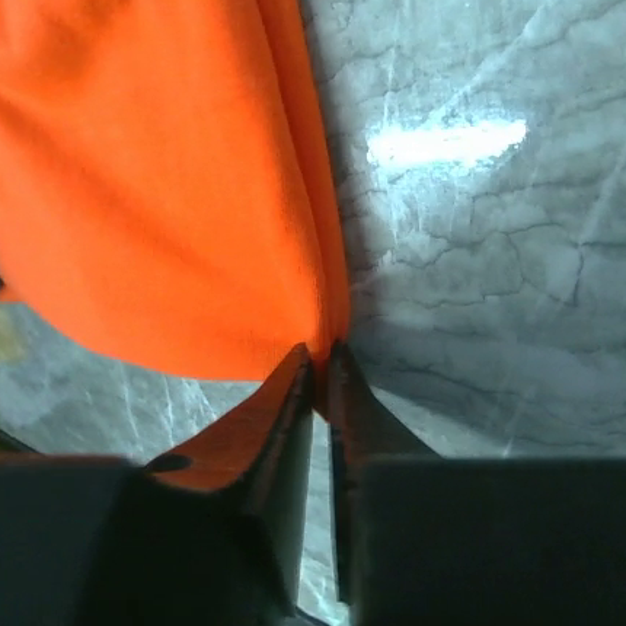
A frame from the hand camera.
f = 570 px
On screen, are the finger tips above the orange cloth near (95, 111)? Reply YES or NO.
NO
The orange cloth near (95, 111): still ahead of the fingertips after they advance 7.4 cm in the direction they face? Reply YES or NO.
NO
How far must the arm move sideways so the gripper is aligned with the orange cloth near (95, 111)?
5.7 cm left
